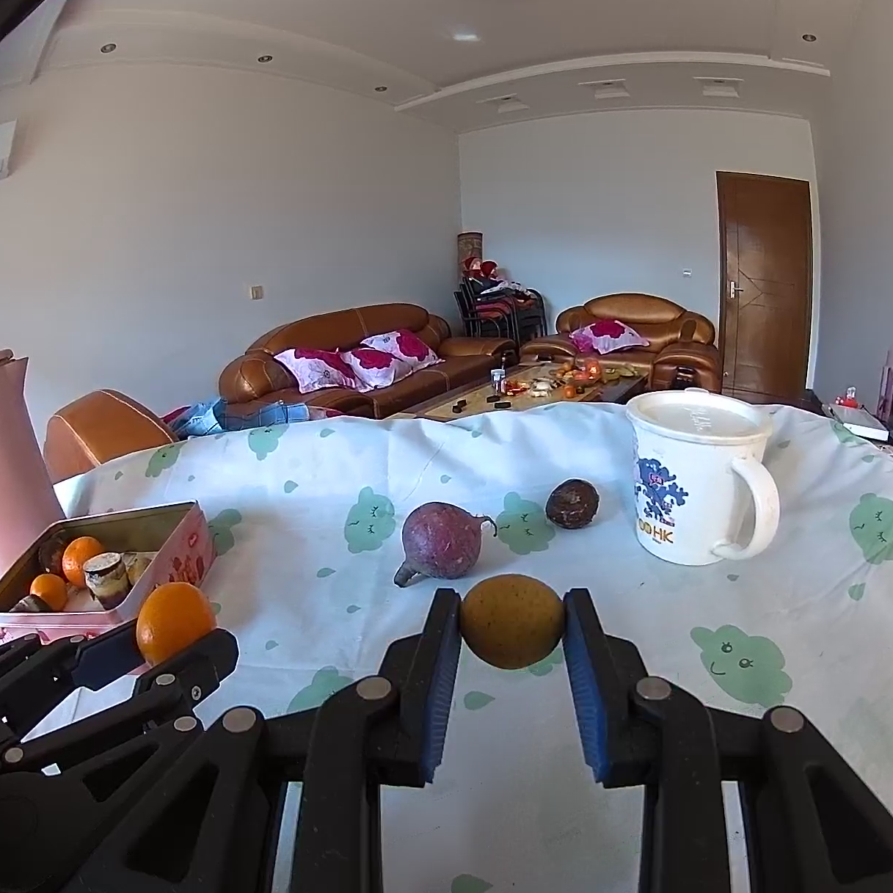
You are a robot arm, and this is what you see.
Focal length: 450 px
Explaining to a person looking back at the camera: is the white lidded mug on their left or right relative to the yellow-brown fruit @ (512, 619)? left
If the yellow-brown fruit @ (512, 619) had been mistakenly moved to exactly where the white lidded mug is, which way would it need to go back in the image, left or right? left
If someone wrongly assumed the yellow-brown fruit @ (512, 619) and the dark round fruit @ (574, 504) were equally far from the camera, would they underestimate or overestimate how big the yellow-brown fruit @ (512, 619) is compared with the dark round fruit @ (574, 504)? overestimate
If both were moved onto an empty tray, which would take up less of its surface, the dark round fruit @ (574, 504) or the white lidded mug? the dark round fruit
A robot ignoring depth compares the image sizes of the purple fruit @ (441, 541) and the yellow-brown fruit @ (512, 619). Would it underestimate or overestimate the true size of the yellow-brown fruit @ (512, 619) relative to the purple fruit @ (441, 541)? overestimate
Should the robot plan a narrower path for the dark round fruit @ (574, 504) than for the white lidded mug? yes
